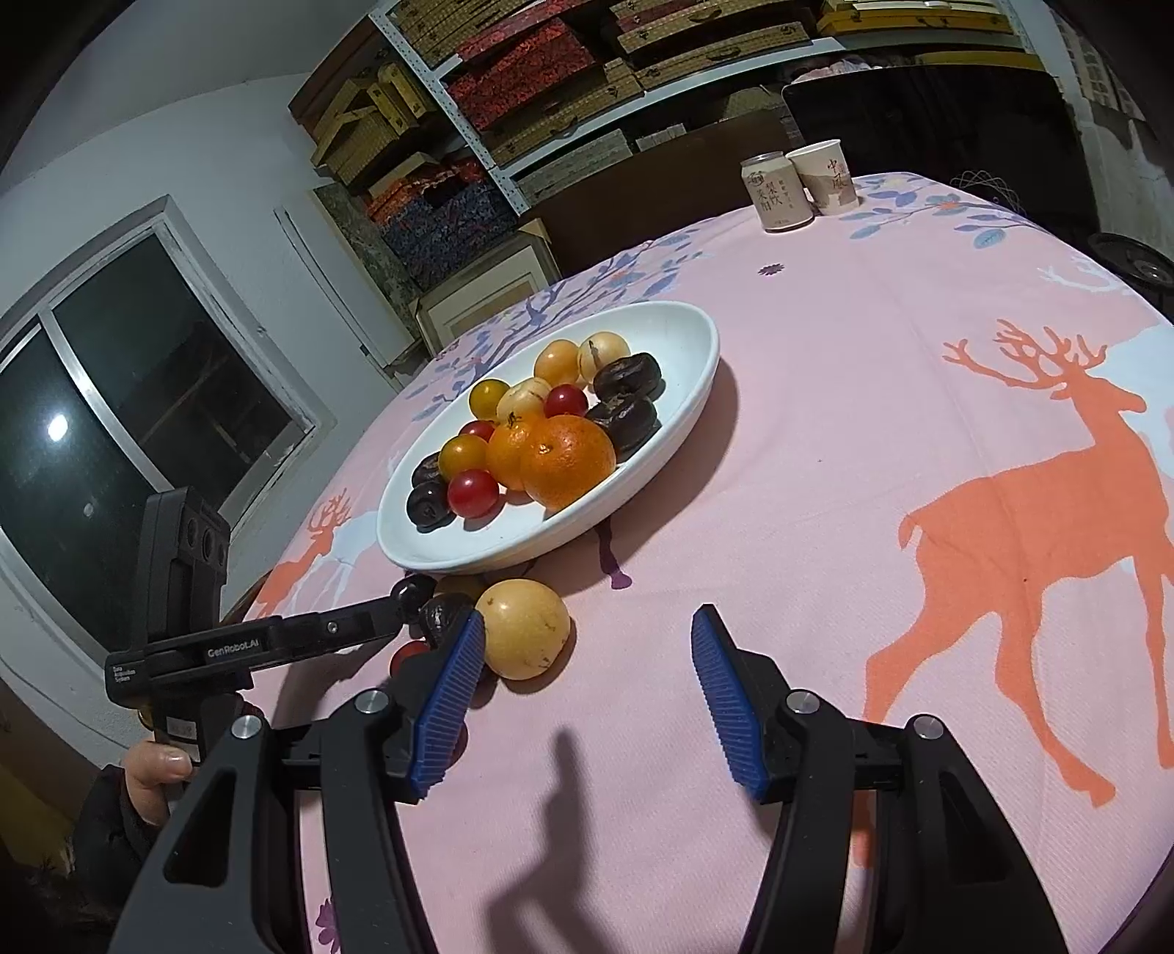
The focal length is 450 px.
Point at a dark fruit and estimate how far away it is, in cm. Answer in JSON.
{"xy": [637, 372], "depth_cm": 25.9}
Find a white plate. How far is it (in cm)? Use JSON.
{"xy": [674, 332], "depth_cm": 28.9}
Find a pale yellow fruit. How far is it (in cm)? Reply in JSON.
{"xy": [527, 621], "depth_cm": 16.6}
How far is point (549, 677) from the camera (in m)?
0.176
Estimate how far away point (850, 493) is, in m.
0.160
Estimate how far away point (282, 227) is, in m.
1.145
